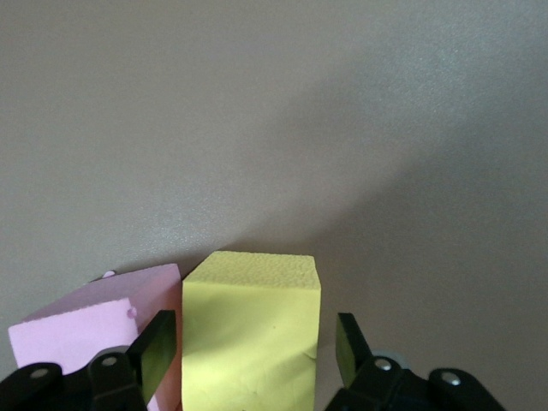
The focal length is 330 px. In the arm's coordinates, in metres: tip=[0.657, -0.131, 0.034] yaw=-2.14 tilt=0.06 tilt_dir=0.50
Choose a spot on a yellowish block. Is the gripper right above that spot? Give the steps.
Yellowish block: pixel (252, 304)
Spot straight below the gripper: (255, 334)
Offset right in the image ≈ 0.002 m
Offset up in the image ≈ 0.023 m
Image right, in the arm's axes = (cos(yaw), sin(yaw)) = (cos(-2.14), sin(-2.14)) = (-0.539, -0.842)
Image up, in the arm's axes = (-sin(yaw), cos(yaw)) = (0.842, -0.539)
Move = offset right · image right + offset up · image up = 0.002 · (-0.539, -0.842) + 0.023 · (0.842, -0.539) = (0.018, -0.014) m
Target = tip + move = (0.657, -0.131) + (0.018, -0.014) = (0.675, -0.145) m
Distance to move = √(0.018² + (-0.014)²) = 0.023 m
Lined up (within 0.02 m)? 0.023 ≥ 0.02, so no
